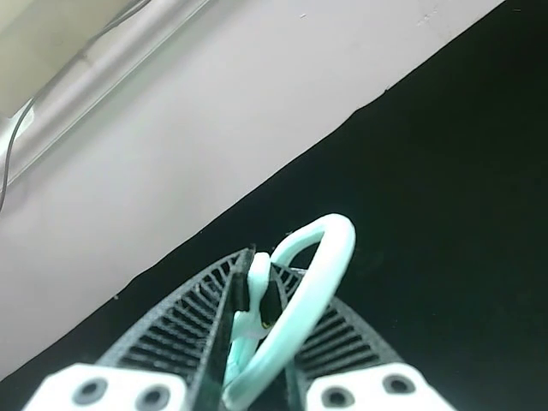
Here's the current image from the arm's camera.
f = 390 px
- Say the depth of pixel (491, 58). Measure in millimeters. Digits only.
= 451
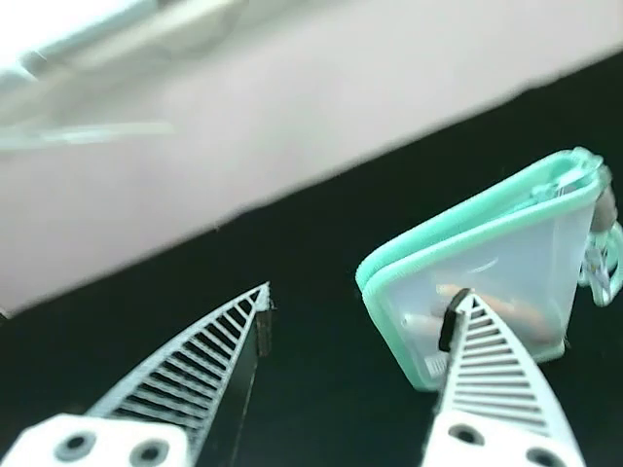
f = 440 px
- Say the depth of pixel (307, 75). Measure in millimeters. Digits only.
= 495
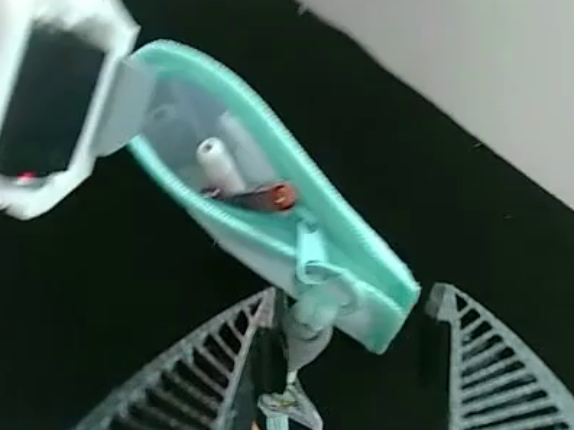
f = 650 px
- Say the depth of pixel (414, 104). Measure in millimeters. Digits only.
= 500
